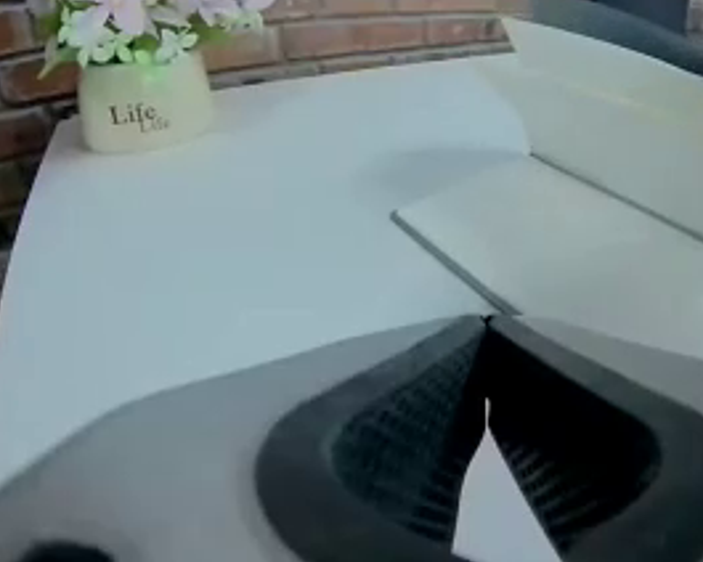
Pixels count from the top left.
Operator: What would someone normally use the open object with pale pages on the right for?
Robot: Reading or writing in
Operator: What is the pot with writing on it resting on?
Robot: The pot is on the white table.
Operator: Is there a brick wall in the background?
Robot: Yes, there is.
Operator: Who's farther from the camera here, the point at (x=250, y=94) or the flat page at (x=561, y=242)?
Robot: the point at (x=250, y=94)
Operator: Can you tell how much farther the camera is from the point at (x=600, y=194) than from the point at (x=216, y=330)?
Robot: 4.9 cm
